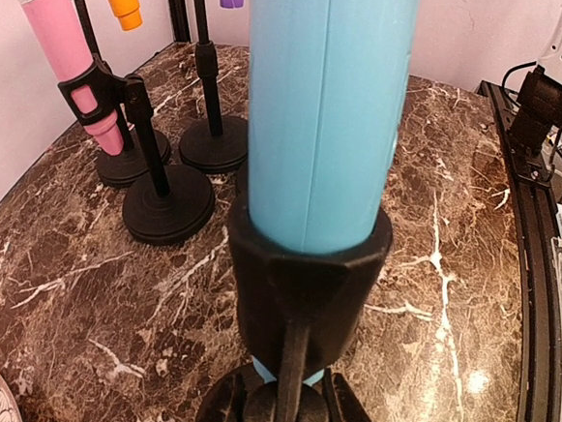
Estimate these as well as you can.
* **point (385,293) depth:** 30.2 centimetres
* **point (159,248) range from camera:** 33.7 centimetres
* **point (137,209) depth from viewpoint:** 34.8 centimetres
